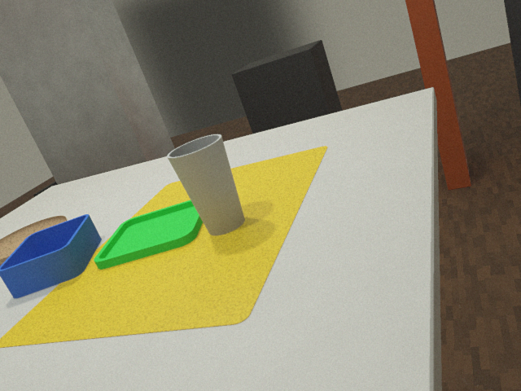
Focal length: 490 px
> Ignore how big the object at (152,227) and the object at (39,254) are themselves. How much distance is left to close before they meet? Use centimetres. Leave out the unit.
1.9
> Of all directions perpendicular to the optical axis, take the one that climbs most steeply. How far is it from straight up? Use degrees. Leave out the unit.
20
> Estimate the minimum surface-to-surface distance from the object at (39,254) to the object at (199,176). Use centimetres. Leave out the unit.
17.0
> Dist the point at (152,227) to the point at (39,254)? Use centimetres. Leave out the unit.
18.7
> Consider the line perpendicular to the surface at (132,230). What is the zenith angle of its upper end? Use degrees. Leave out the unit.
1
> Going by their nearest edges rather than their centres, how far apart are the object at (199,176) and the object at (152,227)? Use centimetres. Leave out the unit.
1.4
